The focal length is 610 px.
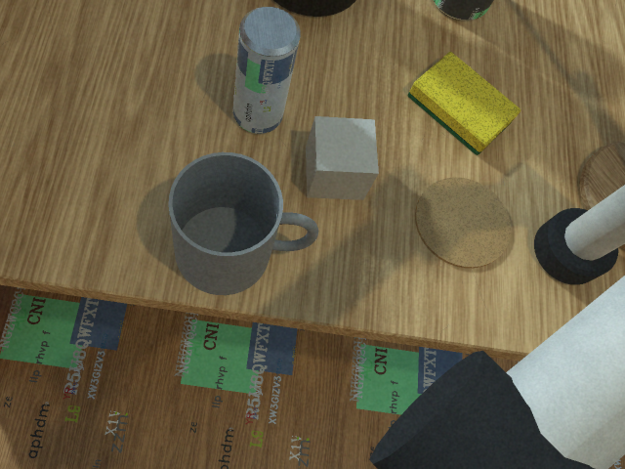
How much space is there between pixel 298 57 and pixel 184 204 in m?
0.24

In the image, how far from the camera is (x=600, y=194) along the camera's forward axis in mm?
661

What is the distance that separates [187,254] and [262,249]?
0.202 feet

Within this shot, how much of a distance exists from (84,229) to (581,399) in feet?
1.58

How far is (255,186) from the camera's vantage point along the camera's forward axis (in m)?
0.54

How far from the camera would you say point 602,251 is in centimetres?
58.3

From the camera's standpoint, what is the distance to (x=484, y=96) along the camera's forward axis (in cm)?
67.1

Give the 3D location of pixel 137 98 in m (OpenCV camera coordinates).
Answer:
(-0.183, -0.142, 0.630)

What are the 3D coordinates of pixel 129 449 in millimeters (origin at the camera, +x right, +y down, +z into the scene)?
(-356, 418, 1170)

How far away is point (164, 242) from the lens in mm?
577

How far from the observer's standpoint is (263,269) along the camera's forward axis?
558mm

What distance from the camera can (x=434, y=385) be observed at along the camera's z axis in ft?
0.77

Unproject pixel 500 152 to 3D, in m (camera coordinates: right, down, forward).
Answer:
(0.203, -0.088, 0.678)

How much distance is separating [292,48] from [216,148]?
0.15 m

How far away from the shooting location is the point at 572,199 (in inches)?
26.37

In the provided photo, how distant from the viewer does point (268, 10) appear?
0.53 meters

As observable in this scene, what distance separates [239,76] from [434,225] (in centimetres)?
24.2
